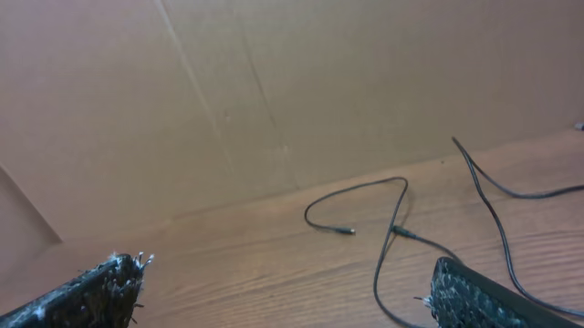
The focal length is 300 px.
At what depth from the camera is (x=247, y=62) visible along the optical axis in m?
0.603

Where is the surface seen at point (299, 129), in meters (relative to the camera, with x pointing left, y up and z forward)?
(-0.023, 0.072, 0.655)

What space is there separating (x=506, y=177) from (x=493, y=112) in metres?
0.144

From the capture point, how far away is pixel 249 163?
71.3cm

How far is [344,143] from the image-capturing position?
2.150ft

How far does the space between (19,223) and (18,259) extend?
0.107 meters

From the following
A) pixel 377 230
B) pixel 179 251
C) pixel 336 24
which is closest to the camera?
pixel 377 230

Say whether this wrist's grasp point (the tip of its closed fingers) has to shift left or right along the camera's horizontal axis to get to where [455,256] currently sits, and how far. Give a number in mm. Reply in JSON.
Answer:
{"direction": "right", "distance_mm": 233}

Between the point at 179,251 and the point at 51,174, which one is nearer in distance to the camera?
the point at 179,251

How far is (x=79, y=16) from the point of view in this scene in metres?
0.605

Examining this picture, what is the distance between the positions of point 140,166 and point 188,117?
0.679 ft

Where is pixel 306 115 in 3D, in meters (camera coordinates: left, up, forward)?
(-0.036, 0.102, 0.638)

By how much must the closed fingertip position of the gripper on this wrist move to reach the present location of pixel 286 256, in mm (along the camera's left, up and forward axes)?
(4, -135, 440)

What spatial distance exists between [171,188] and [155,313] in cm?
33.8

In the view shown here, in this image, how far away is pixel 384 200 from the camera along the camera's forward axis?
22.56 inches

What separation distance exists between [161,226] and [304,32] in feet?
2.025

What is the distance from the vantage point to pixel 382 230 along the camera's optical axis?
19.92 inches

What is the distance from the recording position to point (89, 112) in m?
0.709

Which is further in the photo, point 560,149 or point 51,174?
point 51,174

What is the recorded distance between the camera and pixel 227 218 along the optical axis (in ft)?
2.376

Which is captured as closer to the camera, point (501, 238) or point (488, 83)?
point (501, 238)

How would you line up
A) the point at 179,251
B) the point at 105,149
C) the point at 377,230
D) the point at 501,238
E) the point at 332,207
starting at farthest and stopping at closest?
the point at 105,149, the point at 179,251, the point at 332,207, the point at 377,230, the point at 501,238

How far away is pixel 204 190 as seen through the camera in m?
0.768

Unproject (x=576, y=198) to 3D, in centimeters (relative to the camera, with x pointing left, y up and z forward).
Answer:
(-41.6, -5.2, 42.6)

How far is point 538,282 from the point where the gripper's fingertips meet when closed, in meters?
0.399

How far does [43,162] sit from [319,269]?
0.814 m

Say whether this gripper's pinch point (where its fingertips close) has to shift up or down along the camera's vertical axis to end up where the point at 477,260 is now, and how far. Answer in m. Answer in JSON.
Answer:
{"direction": "down", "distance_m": 0.097}
